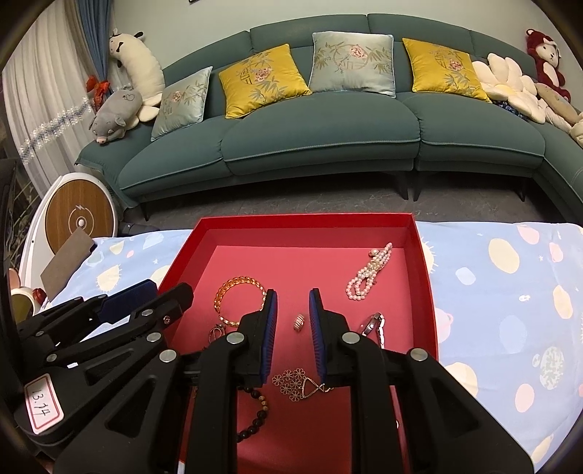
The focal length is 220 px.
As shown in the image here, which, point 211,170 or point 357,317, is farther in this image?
point 211,170

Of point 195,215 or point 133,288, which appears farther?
point 195,215

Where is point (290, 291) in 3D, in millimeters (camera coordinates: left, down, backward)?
(1, 55, -220)

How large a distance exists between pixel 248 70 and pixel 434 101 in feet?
2.875

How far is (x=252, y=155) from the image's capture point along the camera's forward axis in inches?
28.90

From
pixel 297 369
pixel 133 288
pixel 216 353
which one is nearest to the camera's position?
pixel 216 353

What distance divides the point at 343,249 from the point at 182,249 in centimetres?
17.7

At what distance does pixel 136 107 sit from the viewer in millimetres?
945

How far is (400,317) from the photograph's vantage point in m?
0.173

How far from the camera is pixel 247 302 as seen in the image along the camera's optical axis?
21.8 cm

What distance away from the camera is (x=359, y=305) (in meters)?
0.192

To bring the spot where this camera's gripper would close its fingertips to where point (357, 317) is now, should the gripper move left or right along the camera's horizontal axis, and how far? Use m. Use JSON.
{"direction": "right", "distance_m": 0.058}

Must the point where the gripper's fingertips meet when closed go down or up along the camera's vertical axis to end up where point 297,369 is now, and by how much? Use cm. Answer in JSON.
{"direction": "down", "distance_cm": 7.3}

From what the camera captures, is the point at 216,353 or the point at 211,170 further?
the point at 211,170

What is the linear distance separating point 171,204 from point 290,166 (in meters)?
0.920

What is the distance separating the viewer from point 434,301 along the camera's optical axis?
17.2 cm

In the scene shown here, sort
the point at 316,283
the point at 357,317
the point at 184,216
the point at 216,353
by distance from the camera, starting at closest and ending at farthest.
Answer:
1. the point at 216,353
2. the point at 357,317
3. the point at 316,283
4. the point at 184,216

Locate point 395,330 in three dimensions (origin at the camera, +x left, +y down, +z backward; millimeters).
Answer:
(-89, 81, -166)

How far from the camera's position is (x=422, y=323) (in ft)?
0.465

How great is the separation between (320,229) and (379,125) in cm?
57.4

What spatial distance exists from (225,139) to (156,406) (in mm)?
855

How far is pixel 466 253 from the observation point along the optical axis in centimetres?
19.5

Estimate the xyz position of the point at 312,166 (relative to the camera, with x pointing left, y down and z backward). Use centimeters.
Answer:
(-7.0, -24.1, -74.3)

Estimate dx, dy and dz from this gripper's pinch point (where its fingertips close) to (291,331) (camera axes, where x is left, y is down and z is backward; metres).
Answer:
(0.002, 0.049, -0.059)

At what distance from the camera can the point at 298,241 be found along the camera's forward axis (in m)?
0.251

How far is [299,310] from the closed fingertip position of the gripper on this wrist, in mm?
80

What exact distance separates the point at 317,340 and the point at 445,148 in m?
0.778
